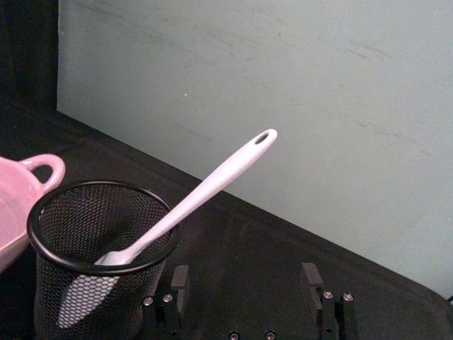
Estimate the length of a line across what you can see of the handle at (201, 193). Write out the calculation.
Actual size ≈ 13.3 cm
Endpoints: (129, 255), (276, 131)
Size in pixels = √((276 - 129)² + (255 - 131)²) = 192 px
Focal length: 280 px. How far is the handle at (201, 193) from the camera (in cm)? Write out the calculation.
Depth = focal length · actual size / size in pixels = 280 · 13.3 / 192 = 19.4 cm
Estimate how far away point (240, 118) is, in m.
0.717
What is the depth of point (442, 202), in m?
0.637
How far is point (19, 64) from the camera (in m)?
0.760
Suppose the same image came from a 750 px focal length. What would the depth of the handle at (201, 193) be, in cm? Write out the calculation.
Depth = focal length · actual size / size in pixels = 750 · 13.3 / 192 = 52.0 cm
